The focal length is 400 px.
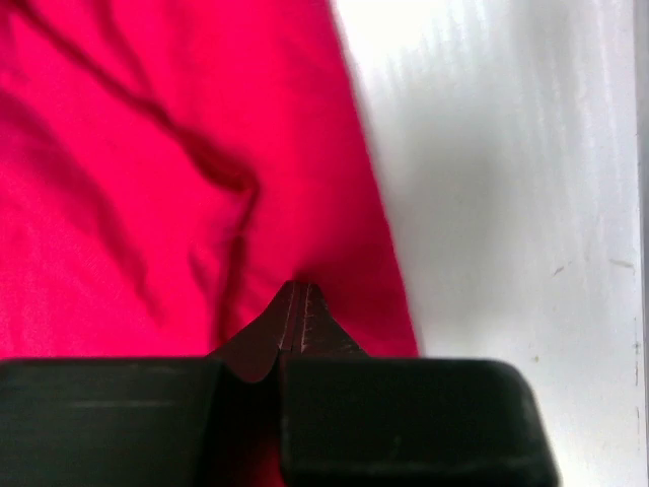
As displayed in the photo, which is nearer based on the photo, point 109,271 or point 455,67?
point 455,67

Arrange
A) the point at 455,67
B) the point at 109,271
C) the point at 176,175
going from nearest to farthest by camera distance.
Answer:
the point at 455,67, the point at 176,175, the point at 109,271

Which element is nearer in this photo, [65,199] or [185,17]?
[185,17]

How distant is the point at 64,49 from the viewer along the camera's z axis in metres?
0.125

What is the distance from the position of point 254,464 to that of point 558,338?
0.129 meters

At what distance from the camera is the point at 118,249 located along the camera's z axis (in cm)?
15.3

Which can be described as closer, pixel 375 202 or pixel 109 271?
pixel 375 202

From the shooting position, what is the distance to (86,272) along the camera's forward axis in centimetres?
16.0

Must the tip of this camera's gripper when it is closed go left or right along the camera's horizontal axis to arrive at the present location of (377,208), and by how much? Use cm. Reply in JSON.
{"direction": "right", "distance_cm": 2.6}

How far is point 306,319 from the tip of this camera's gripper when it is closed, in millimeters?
45

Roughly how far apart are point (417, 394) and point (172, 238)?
0.427ft

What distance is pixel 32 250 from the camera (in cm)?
16.1

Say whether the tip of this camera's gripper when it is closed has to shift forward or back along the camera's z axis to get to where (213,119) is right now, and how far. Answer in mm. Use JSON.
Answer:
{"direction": "back", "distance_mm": 24}

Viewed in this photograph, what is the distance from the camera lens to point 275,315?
0.352 feet

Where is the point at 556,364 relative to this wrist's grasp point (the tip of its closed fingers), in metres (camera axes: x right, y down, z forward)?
(0.096, 0.028, 0.001)

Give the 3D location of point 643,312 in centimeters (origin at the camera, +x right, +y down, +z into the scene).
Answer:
(11.2, 2.3, 13.5)

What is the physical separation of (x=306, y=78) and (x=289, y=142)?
2.0 centimetres

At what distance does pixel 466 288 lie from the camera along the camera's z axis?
14.3 centimetres

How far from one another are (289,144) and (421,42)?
48 mm

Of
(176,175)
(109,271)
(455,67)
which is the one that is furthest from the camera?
(109,271)

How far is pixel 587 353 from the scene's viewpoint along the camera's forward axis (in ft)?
0.478

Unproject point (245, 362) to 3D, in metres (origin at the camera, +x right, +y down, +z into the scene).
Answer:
(-0.013, 0.022, 0.075)

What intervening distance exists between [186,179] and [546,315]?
13.5 cm

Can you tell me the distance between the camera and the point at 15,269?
16.6cm

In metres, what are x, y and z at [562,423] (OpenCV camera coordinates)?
(0.101, 0.072, 0.162)

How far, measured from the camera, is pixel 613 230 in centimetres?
12.6
